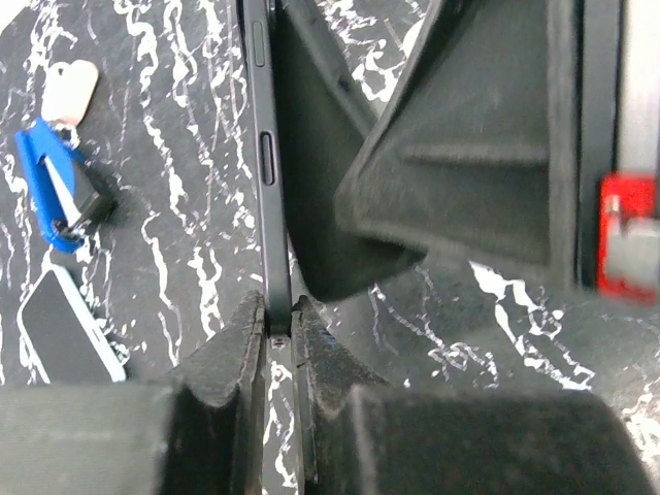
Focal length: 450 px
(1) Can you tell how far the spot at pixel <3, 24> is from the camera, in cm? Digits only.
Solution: 53.7
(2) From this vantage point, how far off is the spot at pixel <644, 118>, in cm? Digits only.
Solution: 6.6
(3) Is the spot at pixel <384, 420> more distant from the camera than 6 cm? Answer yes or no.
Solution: no
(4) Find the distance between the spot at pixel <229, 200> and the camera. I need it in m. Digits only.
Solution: 0.342
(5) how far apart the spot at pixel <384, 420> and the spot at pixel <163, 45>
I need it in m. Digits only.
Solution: 0.447
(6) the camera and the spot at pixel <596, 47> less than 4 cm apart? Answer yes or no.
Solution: no
